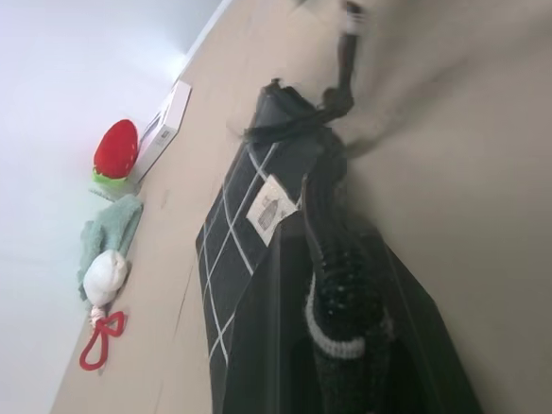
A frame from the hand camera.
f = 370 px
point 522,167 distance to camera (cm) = 9.2
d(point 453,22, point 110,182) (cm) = 57.0
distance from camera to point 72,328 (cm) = 53.7
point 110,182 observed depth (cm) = 59.9
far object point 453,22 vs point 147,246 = point 147,246
